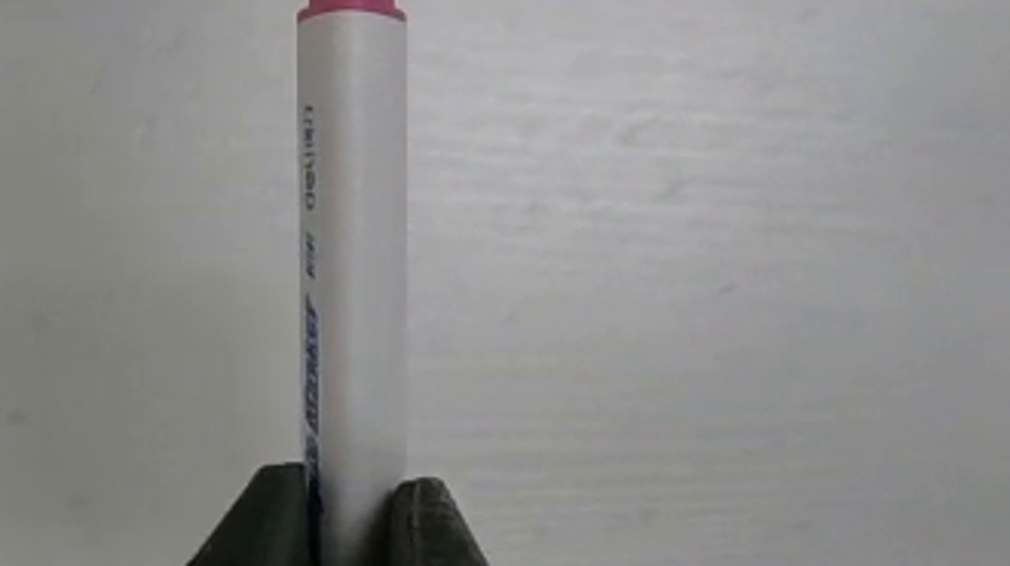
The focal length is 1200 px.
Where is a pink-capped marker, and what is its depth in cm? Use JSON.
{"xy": [350, 22], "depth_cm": 13.5}
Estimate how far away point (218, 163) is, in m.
0.240
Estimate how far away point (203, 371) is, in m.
0.237
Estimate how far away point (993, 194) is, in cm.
26.5
